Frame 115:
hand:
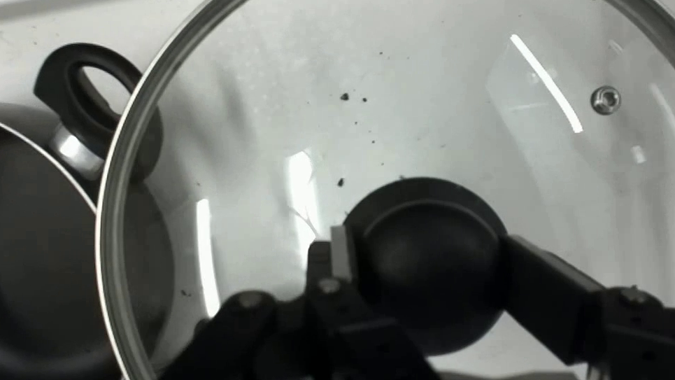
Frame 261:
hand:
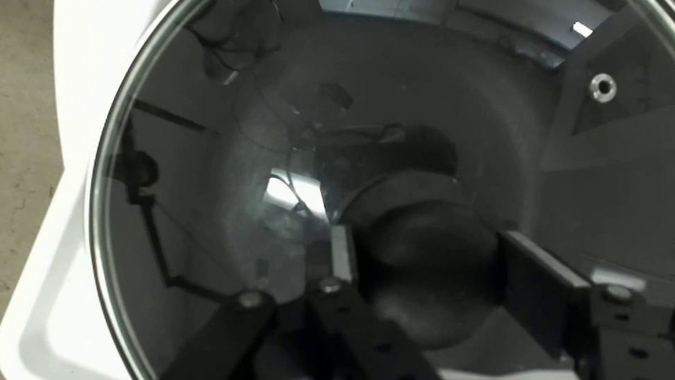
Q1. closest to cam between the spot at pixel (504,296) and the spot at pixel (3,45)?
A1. The spot at pixel (504,296).

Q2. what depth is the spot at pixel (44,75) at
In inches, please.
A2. 38.4 inches.

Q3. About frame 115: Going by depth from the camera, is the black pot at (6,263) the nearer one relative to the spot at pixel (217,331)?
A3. No.

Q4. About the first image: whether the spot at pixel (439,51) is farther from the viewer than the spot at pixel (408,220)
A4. Yes.

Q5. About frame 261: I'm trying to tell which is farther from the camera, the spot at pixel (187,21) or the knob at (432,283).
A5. The spot at pixel (187,21).

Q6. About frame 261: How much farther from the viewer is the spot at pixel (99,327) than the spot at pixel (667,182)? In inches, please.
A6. 4.9 inches.

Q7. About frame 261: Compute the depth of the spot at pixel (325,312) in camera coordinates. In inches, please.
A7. 4.5 inches.

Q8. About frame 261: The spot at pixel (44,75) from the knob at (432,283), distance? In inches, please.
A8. 41.2 inches.

